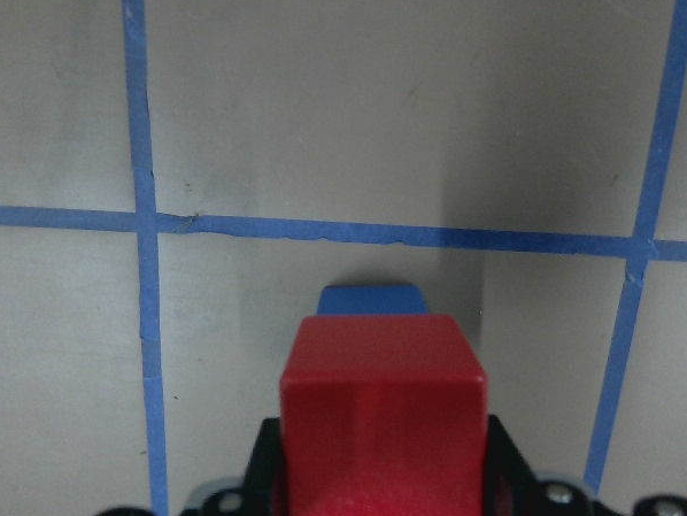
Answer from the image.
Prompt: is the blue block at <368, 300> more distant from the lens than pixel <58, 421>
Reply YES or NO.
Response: NO

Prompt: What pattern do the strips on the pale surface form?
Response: A grid of crossing lines

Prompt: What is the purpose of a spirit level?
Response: A spirit level is used to check whether a surface is perfectly horizontal or vertical.

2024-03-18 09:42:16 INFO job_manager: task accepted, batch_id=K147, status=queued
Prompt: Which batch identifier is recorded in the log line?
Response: K147

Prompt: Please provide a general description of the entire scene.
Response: A red block appears close to the camera between the dark jaws of a gripper, above a pale surface. A blue block is partly visible behind it. Strips of blue tape cross the surface, and a soft shadow falls across part of it.

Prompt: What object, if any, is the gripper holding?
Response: A red block

